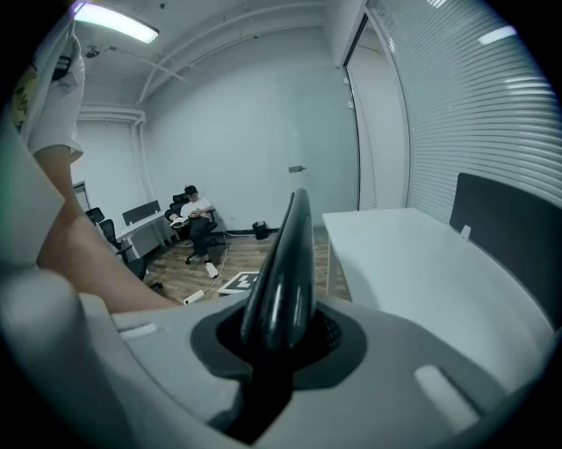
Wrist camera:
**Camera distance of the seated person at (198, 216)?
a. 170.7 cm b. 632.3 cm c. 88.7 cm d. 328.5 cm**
a

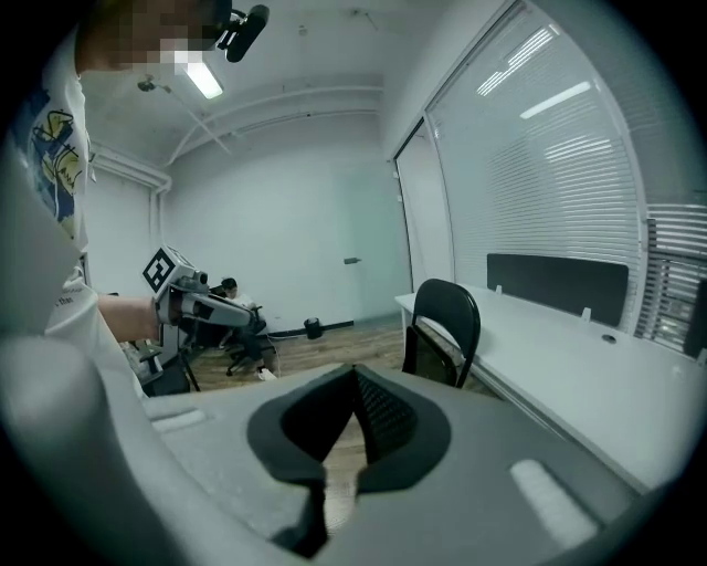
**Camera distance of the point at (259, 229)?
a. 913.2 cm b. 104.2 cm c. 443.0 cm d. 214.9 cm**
d

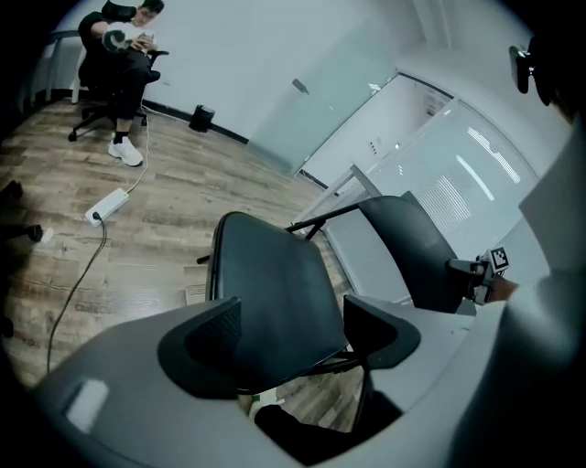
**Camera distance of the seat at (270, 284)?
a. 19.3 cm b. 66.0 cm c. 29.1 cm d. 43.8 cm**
c

